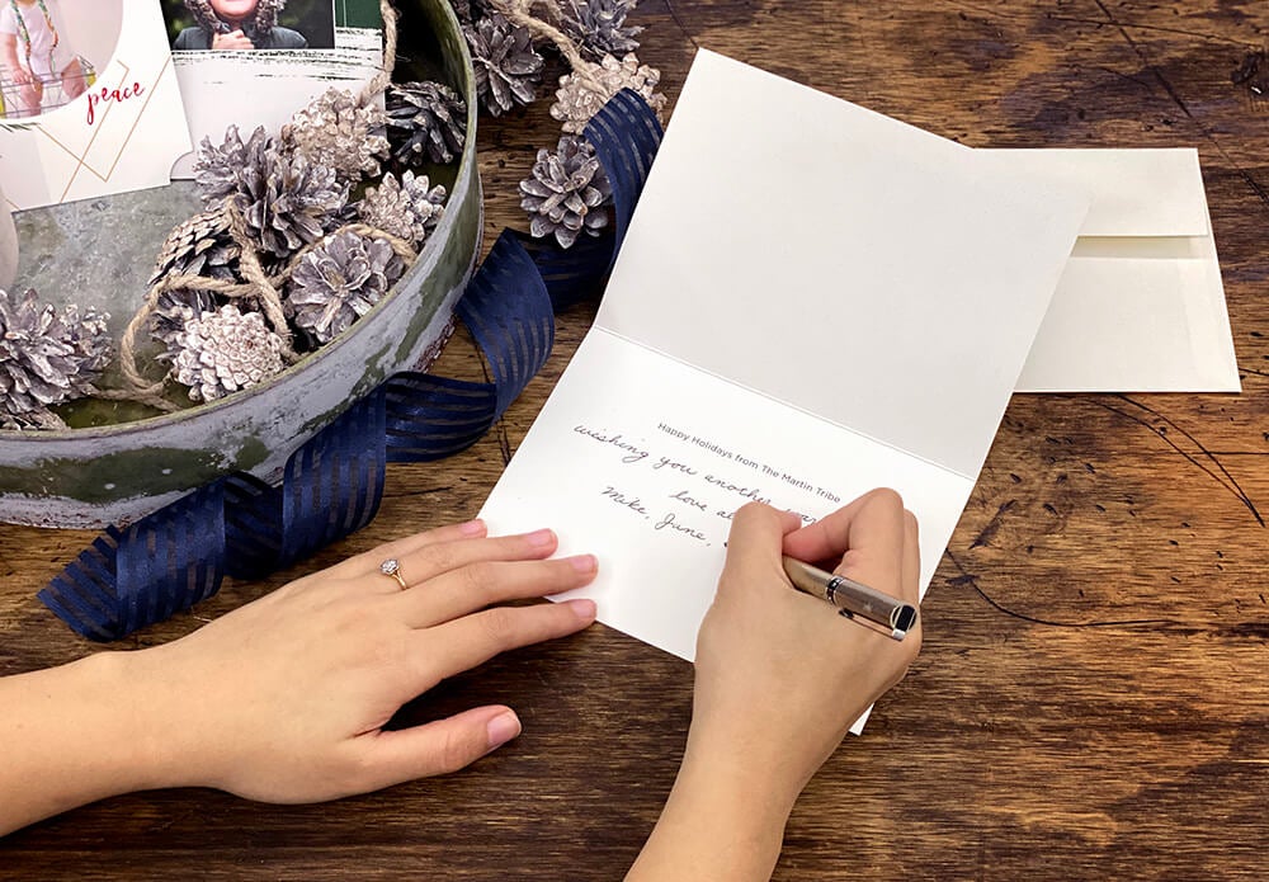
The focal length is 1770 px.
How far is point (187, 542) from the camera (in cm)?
76.9
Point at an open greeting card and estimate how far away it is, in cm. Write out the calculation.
Pixel: (787, 340)
Endpoints: (564, 548), (985, 157)
Apparent size = sqrt((985 - 564)^2 + (548 - 157)^2) = 575 px
True size: about 27.2 cm
Distance from the camera = focal length * true size / apparent size = 1770 * 27.2 / 575 = 83.7 cm
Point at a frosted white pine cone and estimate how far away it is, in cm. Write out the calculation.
Pixel: (226, 353)
Endpoints: (171, 369), (281, 338)
Apparent size = sqrt((281 - 171)^2 + (369 - 338)^2) = 114 px
True size: about 4.9 cm
Distance from the camera = focal length * true size / apparent size = 1770 * 4.9 / 114 = 76.1 cm
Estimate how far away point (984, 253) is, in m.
0.834
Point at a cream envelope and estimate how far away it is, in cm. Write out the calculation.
Pixel: (1132, 278)
Endpoints: (1117, 151), (1147, 390)
Apparent size = sqrt((1147 - 1117)^2 + (390 - 151)^2) = 241 px
True size: about 11.7 cm
Distance from the camera = focal length * true size / apparent size = 1770 * 11.7 / 241 = 85.9 cm
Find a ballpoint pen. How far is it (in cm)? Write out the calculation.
Pixel: (853, 598)
Endpoints: (784, 566), (913, 625)
Apparent size = sqrt((913 - 784)^2 + (625 - 566)^2) = 142 px
True size: about 5.8 cm
Distance from the camera = focal length * true size / apparent size = 1770 * 5.8 / 142 = 72.3 cm
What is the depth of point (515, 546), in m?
0.791
